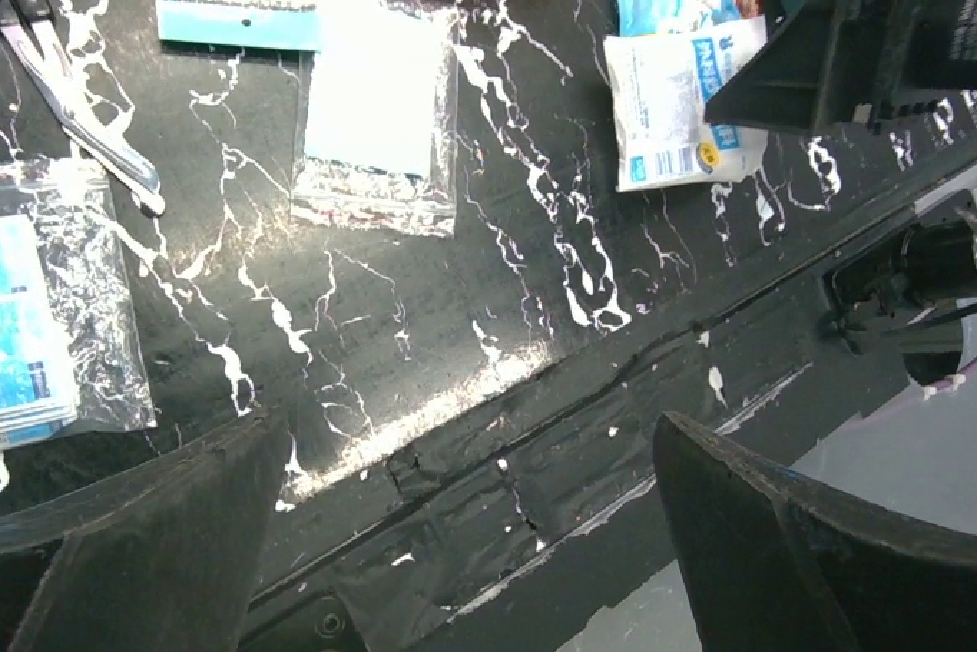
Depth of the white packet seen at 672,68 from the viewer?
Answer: That's 38.2 centimeters.
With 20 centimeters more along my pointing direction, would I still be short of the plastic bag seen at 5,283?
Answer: No
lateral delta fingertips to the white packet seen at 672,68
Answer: From here, 12.3 centimeters right.
